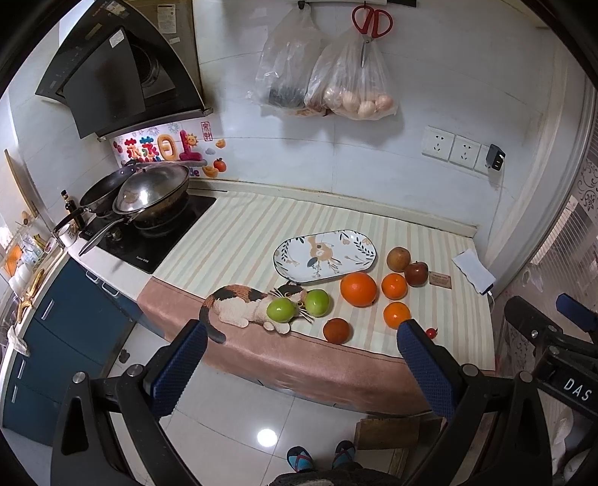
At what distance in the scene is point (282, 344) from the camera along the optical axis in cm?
47.0

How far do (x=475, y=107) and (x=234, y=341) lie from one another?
2.851 feet

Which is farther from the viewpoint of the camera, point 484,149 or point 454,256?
point 454,256

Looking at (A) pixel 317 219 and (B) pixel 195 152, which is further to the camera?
(B) pixel 195 152

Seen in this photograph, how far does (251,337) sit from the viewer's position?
1.577 ft

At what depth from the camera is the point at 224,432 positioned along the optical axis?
85.0 centimetres

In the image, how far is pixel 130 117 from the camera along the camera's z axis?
2.180 feet

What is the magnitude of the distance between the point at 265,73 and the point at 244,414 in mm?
1395

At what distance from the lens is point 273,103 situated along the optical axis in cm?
51.0

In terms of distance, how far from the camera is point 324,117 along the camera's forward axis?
2.017ft

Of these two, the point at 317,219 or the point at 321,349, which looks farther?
the point at 317,219

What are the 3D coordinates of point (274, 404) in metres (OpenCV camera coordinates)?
(-0.126, 0.830, 0.980)

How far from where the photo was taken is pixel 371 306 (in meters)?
0.53

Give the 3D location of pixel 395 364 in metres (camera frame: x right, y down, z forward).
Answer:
(0.208, 0.258, 0.417)

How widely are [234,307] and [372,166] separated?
576 mm

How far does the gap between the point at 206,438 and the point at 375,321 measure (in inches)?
43.42

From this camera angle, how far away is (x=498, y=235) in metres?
0.54

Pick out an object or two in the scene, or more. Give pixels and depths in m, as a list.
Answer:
- oval patterned plate (296,267): 0.615 m
- dark red fruit (336,330): 0.449 m
- large orange (358,289): 0.495 m
